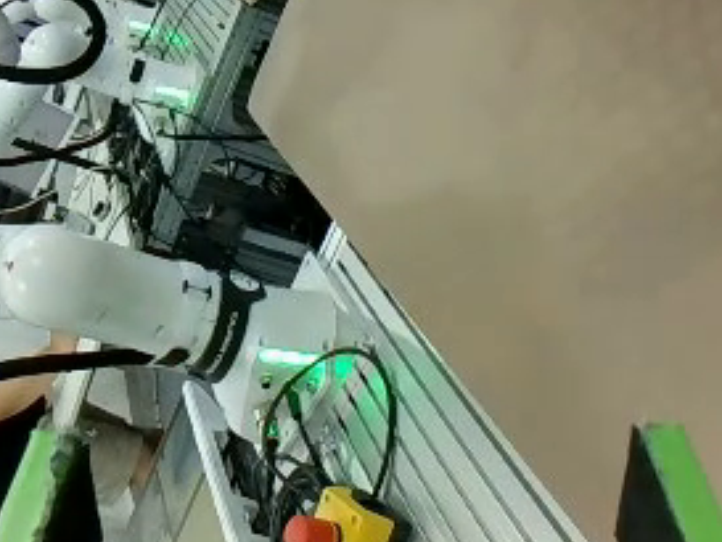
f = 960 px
Along the camera's viewing axis, point column 189, row 511 is 127 centimeters out.
The segment joining point column 136, row 128 and point column 80, row 257 has a length of 136 centimeters.
The camera sees point column 532, row 403 at a depth of 54 centimeters.
As far as I can tell, point column 80, row 257 is 99 centimeters from the camera.
The straight-line distance between point column 323, row 323 and point column 532, row 403 is 59 centimeters.
Measured point to point, point column 361, row 379 and point column 257, row 218 are 151 centimeters apart.
